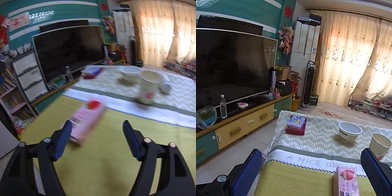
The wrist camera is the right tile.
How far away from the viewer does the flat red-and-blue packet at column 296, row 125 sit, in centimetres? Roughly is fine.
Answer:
Roughly 48 cm.
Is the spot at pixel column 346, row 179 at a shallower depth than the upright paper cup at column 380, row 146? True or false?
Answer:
True
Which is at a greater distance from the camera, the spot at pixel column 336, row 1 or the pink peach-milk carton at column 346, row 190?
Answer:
Looks like the spot at pixel column 336, row 1.
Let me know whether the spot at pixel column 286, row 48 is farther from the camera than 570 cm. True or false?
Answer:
False
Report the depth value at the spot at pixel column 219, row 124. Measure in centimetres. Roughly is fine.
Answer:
I'd estimate 112 cm.
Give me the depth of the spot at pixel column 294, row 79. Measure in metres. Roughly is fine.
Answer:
That's 2.49 m.
